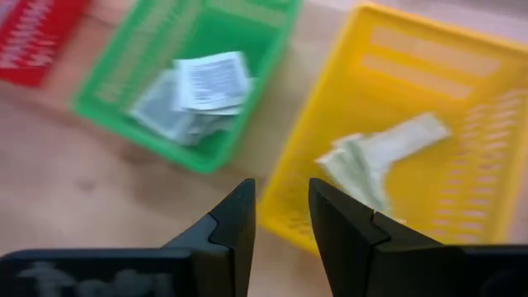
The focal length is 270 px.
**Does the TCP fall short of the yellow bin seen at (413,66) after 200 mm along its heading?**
No.

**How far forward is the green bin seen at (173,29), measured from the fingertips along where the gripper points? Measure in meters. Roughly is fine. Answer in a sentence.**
The green bin seen at (173,29) lies ahead of the gripper tips, along the gripper axis, by 0.15 m.

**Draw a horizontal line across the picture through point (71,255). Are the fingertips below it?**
No.

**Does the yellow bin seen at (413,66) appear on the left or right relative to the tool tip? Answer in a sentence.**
Relative to my fingers, the yellow bin seen at (413,66) is on my right.

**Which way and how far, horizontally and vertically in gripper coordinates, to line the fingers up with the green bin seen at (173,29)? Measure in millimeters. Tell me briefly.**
It's 86 mm to the left and 70 mm up.

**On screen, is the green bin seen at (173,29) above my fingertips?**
Yes.

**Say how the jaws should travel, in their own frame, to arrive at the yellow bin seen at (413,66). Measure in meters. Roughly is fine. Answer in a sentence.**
Shift 0.10 m to the right, 0.04 m up and 0.10 m forward.

